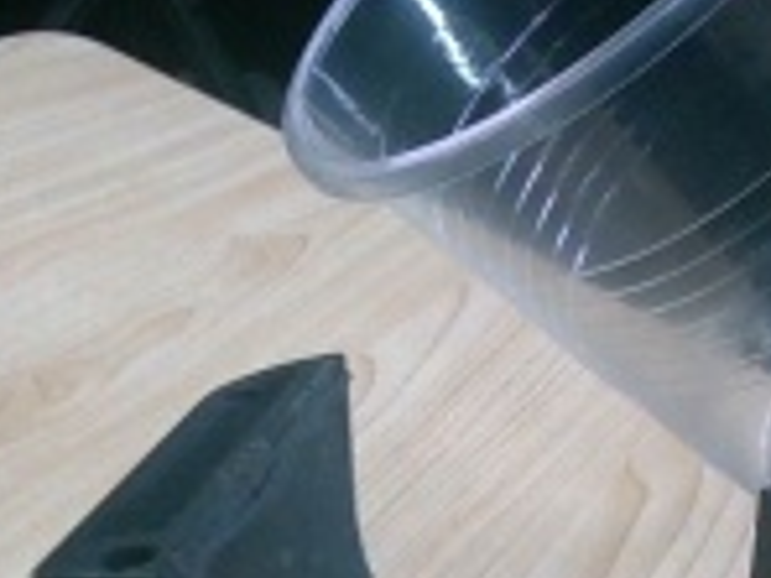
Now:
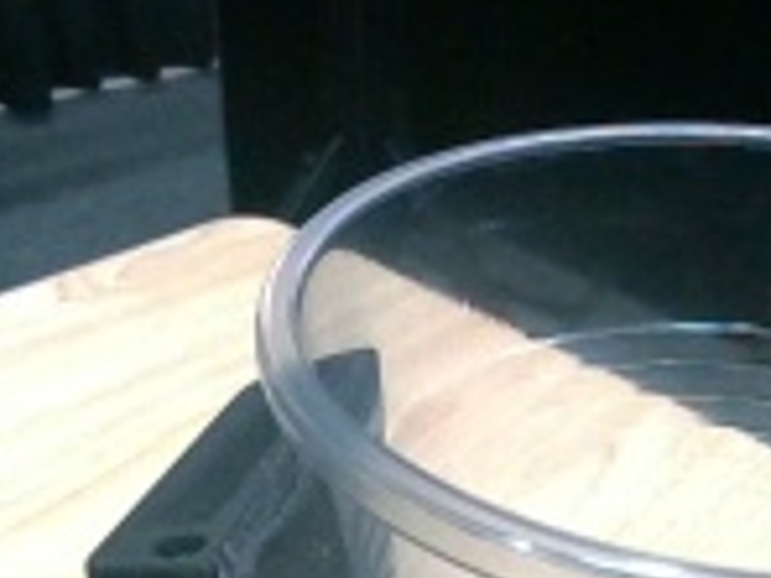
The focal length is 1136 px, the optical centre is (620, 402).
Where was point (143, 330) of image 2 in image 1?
out of view
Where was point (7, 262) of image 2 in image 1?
out of view
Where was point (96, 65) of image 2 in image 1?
out of view
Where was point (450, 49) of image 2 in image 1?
out of view
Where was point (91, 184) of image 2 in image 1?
out of view
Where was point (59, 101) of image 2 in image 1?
out of view
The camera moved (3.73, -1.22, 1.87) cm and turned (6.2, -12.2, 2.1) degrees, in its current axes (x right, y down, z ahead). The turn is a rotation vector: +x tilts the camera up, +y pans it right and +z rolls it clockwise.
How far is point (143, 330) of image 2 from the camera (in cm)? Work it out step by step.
In image 1: out of view, so can't triangulate
Depth ≈ 46.2 cm
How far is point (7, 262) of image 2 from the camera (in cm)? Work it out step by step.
In image 1: out of view, so can't triangulate
Depth ≈ 171.4 cm
